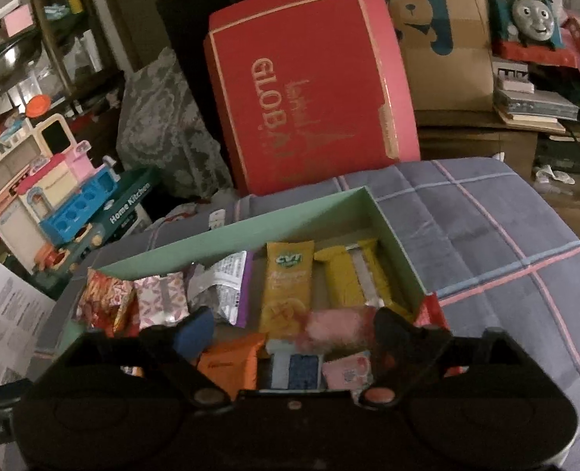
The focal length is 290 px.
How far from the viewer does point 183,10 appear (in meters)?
0.508

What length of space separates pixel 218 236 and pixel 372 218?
167 millimetres

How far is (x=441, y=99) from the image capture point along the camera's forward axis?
468 mm

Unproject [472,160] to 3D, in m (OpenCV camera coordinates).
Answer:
(0.290, -0.122, 0.386)

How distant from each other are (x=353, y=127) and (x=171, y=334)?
1.427 ft

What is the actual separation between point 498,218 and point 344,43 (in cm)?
34.5

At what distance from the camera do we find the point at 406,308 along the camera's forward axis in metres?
0.219

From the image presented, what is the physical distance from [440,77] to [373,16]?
0.179 meters

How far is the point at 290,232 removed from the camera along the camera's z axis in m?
0.320

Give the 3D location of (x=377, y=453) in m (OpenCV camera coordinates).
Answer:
(0.015, 0.038, 0.038)

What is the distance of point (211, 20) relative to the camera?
0.411 metres

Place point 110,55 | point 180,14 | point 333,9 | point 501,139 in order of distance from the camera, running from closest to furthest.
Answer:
point 333,9 < point 501,139 < point 180,14 < point 110,55

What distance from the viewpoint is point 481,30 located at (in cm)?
34.1

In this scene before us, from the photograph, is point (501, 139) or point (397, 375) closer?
point (397, 375)

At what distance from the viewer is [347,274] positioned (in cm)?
25.9

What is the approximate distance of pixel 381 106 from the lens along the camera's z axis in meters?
0.417

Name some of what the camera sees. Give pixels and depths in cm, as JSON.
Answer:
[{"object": "blurred pink-and-red packet", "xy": [335, 327], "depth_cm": 21.7}, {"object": "pink-and-white patterned packet", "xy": [162, 299], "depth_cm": 28.9}, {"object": "orange-yellow mango bar", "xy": [287, 286], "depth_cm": 27.7}, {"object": "yellow bar", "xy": [354, 278], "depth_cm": 25.2}, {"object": "orange sachet", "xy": [234, 360], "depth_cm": 21.6}, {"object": "orange-red foil packet", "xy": [105, 301], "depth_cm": 27.9}]

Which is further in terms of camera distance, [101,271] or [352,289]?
[101,271]
